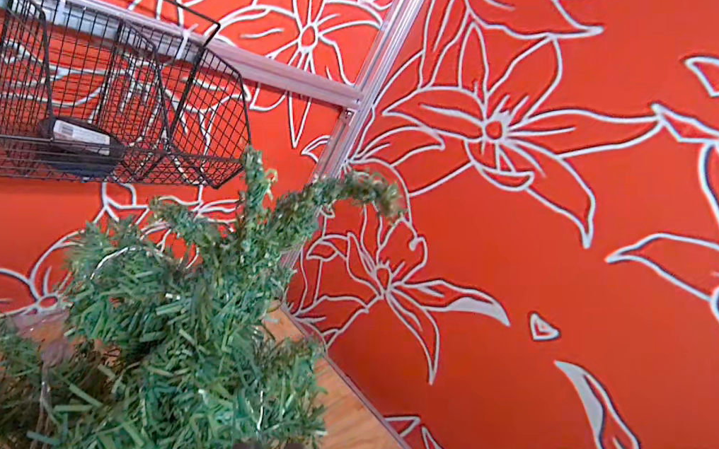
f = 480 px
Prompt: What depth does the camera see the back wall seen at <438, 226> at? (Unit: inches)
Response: Around 32.8 inches.

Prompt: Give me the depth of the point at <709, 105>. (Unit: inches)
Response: That's 25.5 inches.

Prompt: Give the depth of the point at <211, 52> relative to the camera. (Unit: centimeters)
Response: Estimated at 54.5 centimeters.

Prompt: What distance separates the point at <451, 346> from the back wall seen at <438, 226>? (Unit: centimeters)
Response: I'd say 18.3 centimeters.

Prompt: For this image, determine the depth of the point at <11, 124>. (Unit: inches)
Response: Around 17.7 inches.

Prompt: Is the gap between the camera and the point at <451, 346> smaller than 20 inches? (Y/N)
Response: N

